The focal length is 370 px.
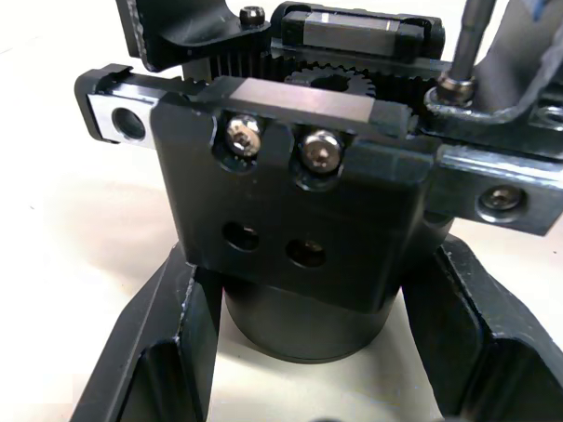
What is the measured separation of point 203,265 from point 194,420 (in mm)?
29

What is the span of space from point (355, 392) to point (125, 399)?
54 mm

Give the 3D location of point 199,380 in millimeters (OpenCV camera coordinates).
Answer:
(-14, 30, 64)

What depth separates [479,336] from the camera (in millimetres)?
58

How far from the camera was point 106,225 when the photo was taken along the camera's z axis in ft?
0.383

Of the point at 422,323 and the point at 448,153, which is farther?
the point at 422,323

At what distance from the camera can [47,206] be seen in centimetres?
12.3

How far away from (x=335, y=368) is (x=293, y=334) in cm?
2.0

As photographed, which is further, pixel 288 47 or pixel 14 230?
pixel 14 230

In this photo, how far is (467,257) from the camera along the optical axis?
0.068 metres

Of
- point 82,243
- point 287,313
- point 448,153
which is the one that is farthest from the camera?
point 82,243

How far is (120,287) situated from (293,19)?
8.1cm

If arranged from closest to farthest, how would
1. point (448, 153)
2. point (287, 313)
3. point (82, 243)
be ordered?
point (448, 153)
point (287, 313)
point (82, 243)

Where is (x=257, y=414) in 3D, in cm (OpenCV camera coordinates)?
(-0.5, 4.5, 8.1)

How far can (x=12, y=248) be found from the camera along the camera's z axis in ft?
0.361

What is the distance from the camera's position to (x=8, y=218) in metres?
0.119

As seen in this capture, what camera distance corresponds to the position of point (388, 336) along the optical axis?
0.308 ft

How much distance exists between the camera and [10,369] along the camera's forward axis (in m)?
0.085

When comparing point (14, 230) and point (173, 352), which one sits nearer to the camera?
point (173, 352)

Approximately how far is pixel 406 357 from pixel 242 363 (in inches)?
1.59

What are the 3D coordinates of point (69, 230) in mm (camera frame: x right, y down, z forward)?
(-68, 6, 115)

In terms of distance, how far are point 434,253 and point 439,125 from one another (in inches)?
1.01

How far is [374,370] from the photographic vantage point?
0.088 metres
